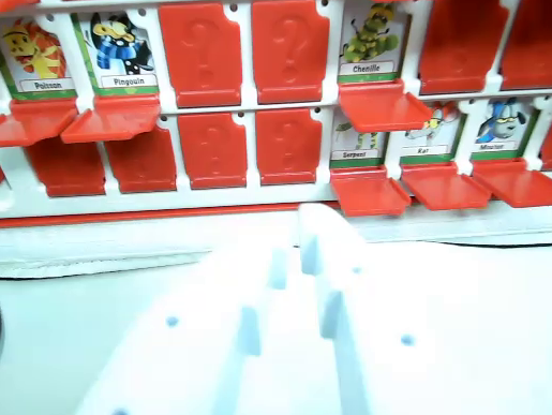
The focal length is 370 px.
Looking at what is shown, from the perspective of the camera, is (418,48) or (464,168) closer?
(418,48)

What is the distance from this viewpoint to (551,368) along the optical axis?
0.651 ft

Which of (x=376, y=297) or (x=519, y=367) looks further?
(x=519, y=367)

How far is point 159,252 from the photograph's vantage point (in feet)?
0.606

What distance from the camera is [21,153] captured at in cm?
15.2

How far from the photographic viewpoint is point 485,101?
0.521 feet

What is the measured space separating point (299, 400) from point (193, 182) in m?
0.120

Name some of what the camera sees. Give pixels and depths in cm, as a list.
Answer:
- glossy red plastic flap board (234, 95): 14.2 cm
- game board (234, 211): 18.1 cm

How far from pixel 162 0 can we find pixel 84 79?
4.5 centimetres

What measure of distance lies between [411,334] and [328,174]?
113 millimetres

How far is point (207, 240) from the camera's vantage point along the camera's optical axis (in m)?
0.186

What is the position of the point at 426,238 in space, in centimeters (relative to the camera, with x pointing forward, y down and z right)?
(19.7, 1.6, 7.7)

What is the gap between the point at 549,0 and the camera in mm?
132

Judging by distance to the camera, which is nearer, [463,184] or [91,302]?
[463,184]

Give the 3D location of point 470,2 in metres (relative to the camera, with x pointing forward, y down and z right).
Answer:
(0.131, -0.073, 0.069)

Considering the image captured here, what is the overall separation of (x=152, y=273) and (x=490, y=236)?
0.177m

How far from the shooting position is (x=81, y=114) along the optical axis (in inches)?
5.20

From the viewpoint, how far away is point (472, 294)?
20.3cm
